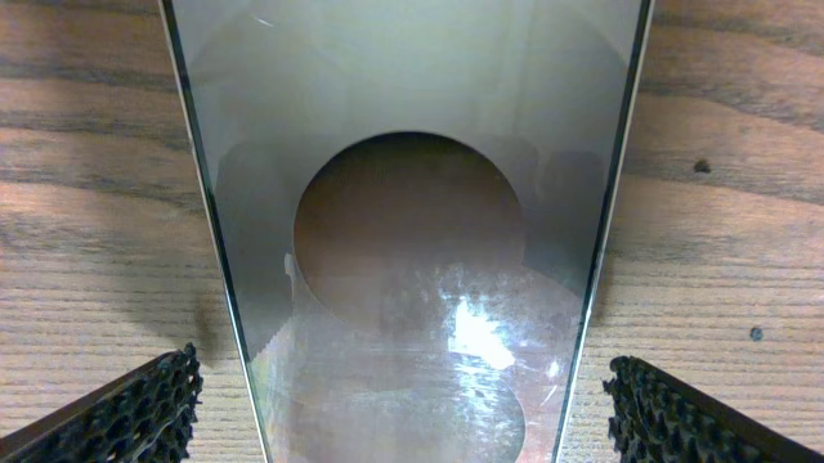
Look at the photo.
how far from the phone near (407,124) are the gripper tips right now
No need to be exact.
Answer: 6 centimetres
